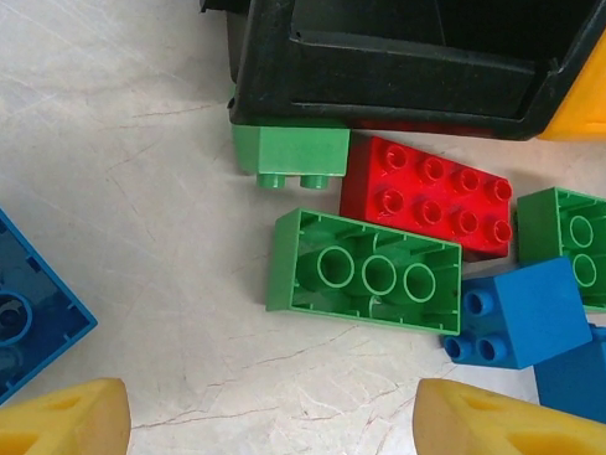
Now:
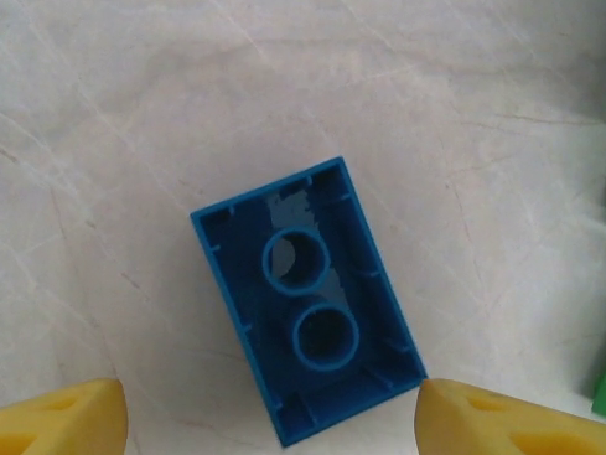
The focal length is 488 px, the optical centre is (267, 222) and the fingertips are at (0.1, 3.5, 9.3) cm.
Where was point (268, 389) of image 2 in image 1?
out of view
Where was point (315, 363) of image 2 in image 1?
out of view
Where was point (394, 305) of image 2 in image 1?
[52, 275]
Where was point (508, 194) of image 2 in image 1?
[160, 172]
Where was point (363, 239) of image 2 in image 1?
[12, 234]
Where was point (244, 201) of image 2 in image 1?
out of view
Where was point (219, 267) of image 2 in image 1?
out of view
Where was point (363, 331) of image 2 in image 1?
[35, 303]
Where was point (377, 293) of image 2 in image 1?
[38, 271]
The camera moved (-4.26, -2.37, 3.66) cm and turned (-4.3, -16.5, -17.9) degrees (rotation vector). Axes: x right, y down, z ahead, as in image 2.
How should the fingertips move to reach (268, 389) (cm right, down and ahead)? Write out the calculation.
Match in image 1: out of view, so can't triangulate
Estimated depth ≈ 9.3 cm
Right of the camera = (x - centre x) * depth / focal length = (268 - 267) * 9.3 / 488 = 0.0 cm
Down from the camera = (y - centre y) * depth / focal length = (389 - 222) * 9.3 / 488 = 3.2 cm
Offset = (right, down, depth) - fingertips = (0.0, 3.2, 9.3) - (0.1, 3.5, 9.3) = (-0.1, -0.3, 0.0) cm
Is that point where the fingertips would close? yes
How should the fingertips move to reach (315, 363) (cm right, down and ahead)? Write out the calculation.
Match in image 1: out of view, so can't triangulate
Estimated depth ≈ 9.4 cm
Right of the camera = (x - centre x) * depth / focal length = (315 - 267) * 9.4 / 488 = 0.9 cm
Down from the camera = (y - centre y) * depth / focal length = (363 - 222) * 9.4 / 488 = 2.7 cm
Offset = (right, down, depth) - fingertips = (0.9, 2.7, 9.4) - (0.1, 3.5, 9.3) = (0.8, -0.8, 0.1) cm
Is that point where the fingertips would close? yes
